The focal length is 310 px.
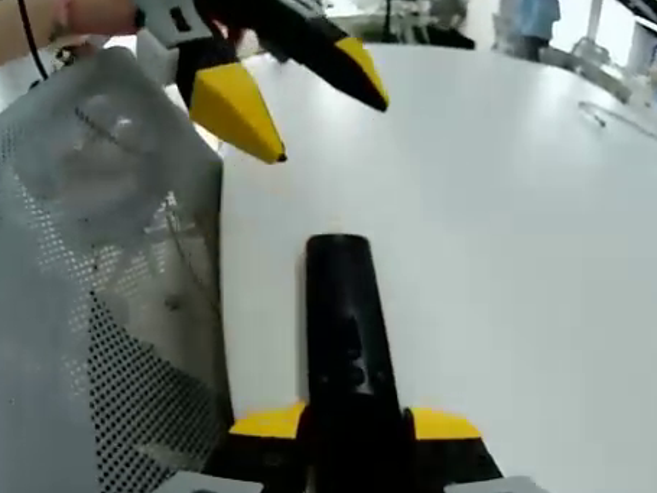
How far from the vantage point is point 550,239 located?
0.18 meters

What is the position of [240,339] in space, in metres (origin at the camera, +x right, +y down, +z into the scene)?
(-0.045, 0.046, 0.143)

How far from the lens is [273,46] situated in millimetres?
145

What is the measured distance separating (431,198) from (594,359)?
154 millimetres

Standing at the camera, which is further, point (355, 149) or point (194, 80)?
point (355, 149)

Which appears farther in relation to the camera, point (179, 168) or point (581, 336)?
point (179, 168)

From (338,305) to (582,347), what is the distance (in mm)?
141

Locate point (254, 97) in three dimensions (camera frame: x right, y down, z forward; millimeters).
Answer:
(-29, -58, 106)

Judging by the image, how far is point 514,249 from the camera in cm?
17.2

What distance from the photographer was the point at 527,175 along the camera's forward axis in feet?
0.75

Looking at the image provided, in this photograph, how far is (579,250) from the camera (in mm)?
167

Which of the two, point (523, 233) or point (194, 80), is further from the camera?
point (523, 233)

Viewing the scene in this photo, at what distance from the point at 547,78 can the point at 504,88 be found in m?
0.32

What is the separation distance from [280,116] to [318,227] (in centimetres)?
19.1

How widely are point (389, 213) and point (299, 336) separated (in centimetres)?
10.2

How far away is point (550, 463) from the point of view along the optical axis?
0.09 meters

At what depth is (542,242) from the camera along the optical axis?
0.573 ft

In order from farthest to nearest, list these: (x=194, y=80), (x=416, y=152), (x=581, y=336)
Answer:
(x=416, y=152)
(x=581, y=336)
(x=194, y=80)

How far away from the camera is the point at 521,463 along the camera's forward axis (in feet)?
0.29

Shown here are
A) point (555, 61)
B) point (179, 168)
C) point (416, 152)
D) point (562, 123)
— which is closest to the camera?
point (179, 168)

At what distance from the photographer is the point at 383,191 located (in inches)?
8.46

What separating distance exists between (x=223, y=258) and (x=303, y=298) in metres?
0.06

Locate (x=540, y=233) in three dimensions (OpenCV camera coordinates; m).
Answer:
(0.151, -0.011, 0.180)
